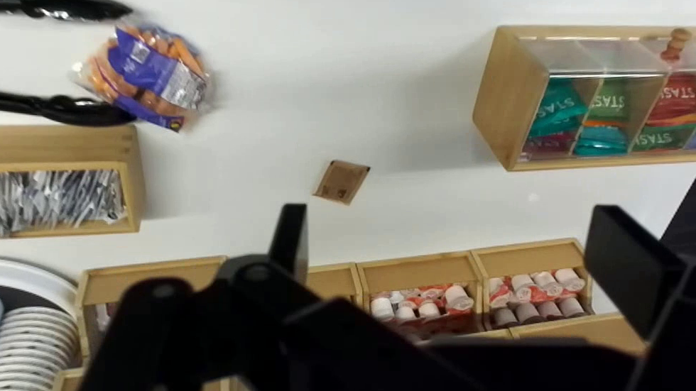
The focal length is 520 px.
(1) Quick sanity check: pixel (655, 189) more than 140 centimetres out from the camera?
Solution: No
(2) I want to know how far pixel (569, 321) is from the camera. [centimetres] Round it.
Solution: Estimated at 65 centimetres.
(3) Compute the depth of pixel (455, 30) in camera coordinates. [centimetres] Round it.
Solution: About 50 centimetres from the camera.
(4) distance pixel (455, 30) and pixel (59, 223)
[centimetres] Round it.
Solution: They're about 42 centimetres apart.
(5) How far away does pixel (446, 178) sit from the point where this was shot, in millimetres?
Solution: 631 millimetres from the camera.
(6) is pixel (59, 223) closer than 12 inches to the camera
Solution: No
